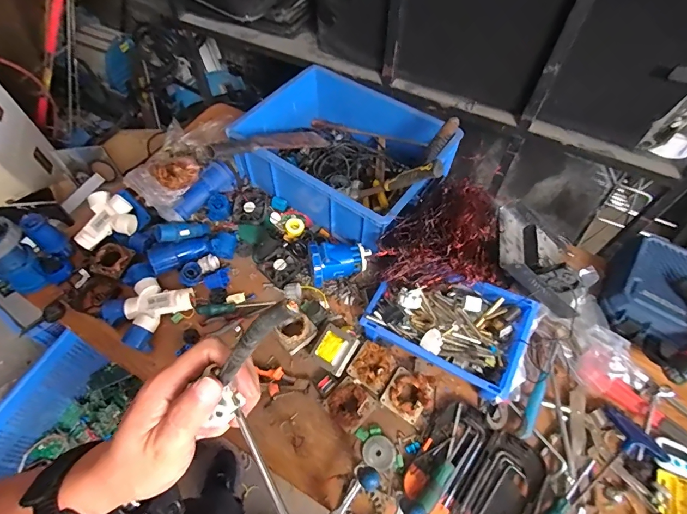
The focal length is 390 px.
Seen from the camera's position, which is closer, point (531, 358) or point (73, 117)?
point (531, 358)

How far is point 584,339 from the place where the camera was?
2.760 ft

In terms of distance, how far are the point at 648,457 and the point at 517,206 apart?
54.9cm

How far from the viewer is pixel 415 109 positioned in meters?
1.08

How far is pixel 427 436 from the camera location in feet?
2.49

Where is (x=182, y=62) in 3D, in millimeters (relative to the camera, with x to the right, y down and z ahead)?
(-683, -824, 1649)

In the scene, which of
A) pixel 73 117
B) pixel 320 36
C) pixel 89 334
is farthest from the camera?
pixel 73 117

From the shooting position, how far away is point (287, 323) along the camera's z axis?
0.88 meters

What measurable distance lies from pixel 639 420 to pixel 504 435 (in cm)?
27.9

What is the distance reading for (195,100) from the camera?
1.69 meters

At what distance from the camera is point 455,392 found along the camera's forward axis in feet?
2.67

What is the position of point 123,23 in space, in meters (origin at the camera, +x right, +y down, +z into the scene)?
(-1.192, -1.267, 2.113)

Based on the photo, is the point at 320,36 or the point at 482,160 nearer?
the point at 320,36

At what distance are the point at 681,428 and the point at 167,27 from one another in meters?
2.15

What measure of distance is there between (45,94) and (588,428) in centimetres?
211.5

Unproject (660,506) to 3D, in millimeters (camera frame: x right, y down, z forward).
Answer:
(557, 440, 689)

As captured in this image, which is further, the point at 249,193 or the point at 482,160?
the point at 482,160

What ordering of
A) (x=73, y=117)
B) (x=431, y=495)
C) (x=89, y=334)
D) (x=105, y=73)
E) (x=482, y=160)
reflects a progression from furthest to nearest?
1. (x=105, y=73)
2. (x=73, y=117)
3. (x=482, y=160)
4. (x=89, y=334)
5. (x=431, y=495)

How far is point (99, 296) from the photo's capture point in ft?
3.00

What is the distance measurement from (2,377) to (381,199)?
64.77 inches

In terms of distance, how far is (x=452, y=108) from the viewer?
1019mm

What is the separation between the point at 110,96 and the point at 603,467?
100.86 inches

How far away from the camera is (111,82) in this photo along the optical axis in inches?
80.81
